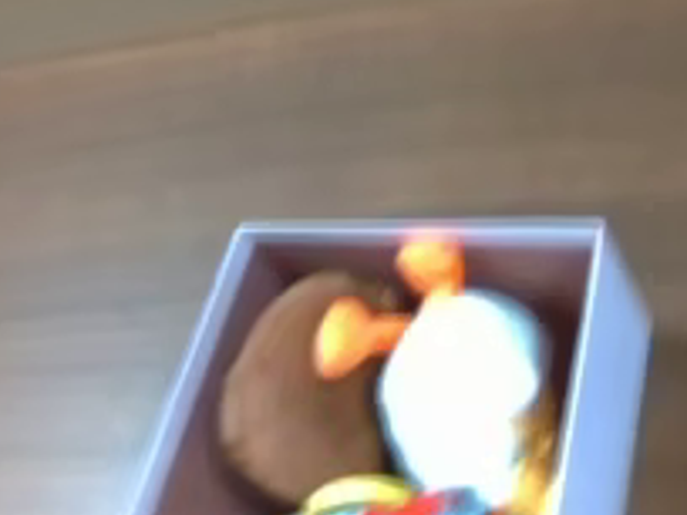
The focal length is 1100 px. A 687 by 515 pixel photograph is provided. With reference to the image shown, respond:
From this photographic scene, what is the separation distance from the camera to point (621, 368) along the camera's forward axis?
0.481 m

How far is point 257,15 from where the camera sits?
78.7 centimetres

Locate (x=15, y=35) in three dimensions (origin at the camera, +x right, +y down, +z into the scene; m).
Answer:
(-0.258, -0.177, 0.869)

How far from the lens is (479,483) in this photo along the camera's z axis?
1.517 ft

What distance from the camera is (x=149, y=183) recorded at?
2.433 ft

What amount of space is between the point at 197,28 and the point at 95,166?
12.8 centimetres

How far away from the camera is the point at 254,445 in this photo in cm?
50.0

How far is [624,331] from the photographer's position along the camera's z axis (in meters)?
0.480

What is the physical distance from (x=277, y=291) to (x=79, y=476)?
16.6cm

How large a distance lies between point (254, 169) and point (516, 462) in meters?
0.309

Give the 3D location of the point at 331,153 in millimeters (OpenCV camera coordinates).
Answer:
(-6, -66, 682)

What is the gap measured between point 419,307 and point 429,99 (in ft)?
0.594

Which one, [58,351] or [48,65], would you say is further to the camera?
[48,65]

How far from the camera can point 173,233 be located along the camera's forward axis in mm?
707

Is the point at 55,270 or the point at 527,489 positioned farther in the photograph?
the point at 55,270

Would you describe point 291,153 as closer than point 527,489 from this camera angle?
No

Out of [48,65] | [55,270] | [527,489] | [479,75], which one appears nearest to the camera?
[527,489]

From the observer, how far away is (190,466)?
0.513 m

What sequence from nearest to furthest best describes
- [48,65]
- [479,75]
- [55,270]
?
1. [479,75]
2. [55,270]
3. [48,65]

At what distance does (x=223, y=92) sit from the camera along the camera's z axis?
762 millimetres

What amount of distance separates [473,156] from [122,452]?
256 millimetres

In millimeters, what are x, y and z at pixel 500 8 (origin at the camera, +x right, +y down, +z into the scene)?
(101, -160, 686)

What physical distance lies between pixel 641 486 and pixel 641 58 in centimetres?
25.2
